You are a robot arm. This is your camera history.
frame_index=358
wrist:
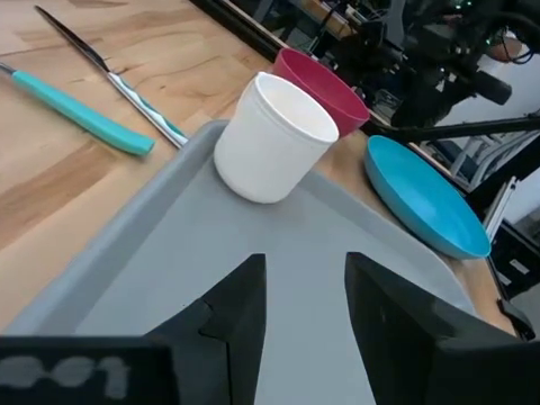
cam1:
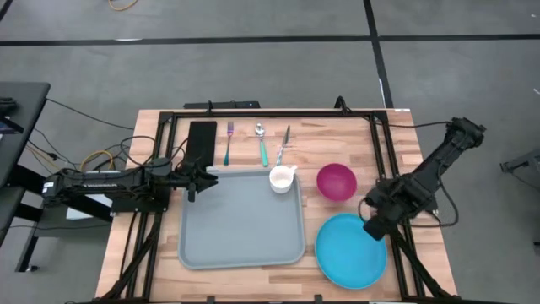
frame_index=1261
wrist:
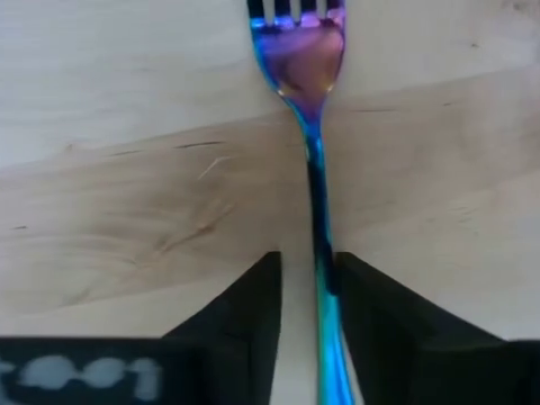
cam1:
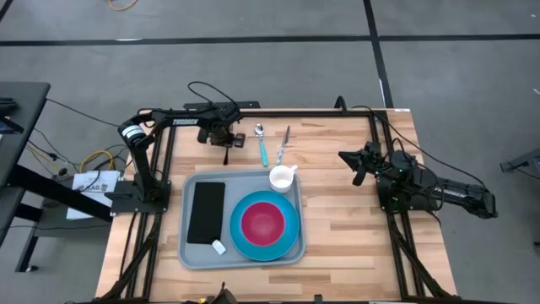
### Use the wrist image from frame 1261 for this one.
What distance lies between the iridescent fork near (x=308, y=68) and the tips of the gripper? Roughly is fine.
6 centimetres

